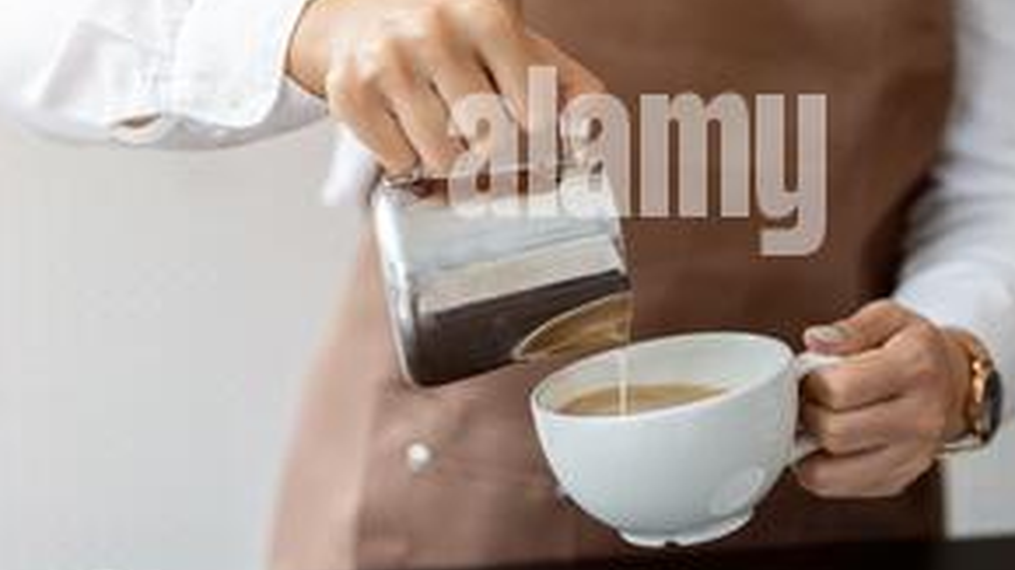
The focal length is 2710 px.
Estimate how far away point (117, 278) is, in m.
1.162
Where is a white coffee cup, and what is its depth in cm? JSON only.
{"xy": [677, 442], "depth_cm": 104.6}
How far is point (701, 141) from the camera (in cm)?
119.4
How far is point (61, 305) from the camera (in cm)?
116.1
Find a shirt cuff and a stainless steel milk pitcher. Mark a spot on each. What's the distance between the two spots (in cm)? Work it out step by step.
Shirt cuff: pixel (239, 50), depth ≈ 106.3 cm
Stainless steel milk pitcher: pixel (502, 271), depth ≈ 102.0 cm
Difference across the image ≈ 13.6 cm
Depth difference = 106.3 - 102.0 = 4.3 cm
Total distance = √(difference across the image² + depth difference²) = √(13.6² + 4.3²) = 14.3 cm
